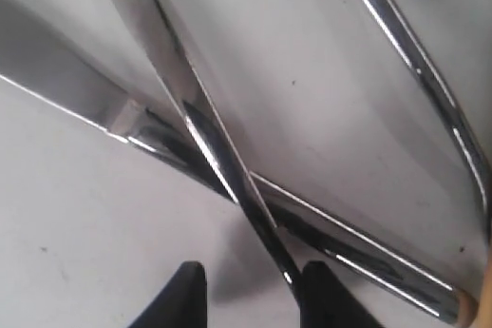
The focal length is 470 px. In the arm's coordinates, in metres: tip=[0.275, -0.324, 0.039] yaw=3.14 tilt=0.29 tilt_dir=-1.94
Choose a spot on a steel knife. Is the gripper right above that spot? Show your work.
Steel knife: at (31, 59)
Where the gripper would land: (250, 284)
Gap right in the picture ≈ -0.055 m
Gap up in the picture ≈ 0.060 m
Picture right, in the arm's axes = (cos(yaw), sin(yaw)) = (cos(3.14), sin(3.14)) = (-1.000, 0.002)
Picture up, in the arm's axes = (-sin(yaw), cos(yaw)) = (-0.002, -1.000)
Move = gap right × picture right + gap up × picture up = -0.055 × (-1.000, 0.002) + 0.060 × (-0.002, -1.000) = (0.055, -0.060) m
New position = tip + move = (0.275, -0.324) + (0.055, -0.060) = (0.330, -0.384) m
Length of the move = √(0.055² + (-0.060)²) = 0.081 m
Lined up (within 0.02 m)? 0.081 ≥ 0.02, so no
